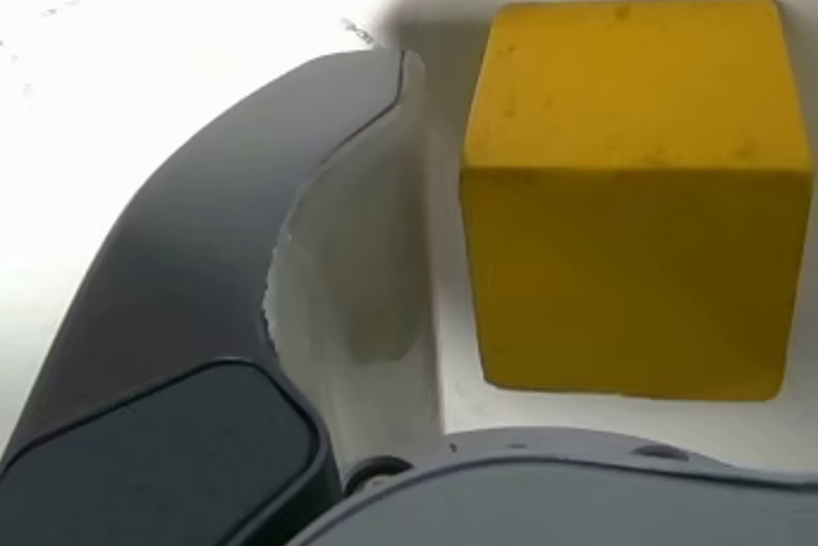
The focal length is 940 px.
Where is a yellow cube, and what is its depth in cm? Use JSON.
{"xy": [637, 180], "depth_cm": 10.6}
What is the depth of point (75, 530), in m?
0.064
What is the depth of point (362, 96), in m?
0.106
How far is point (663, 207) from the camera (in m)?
0.107
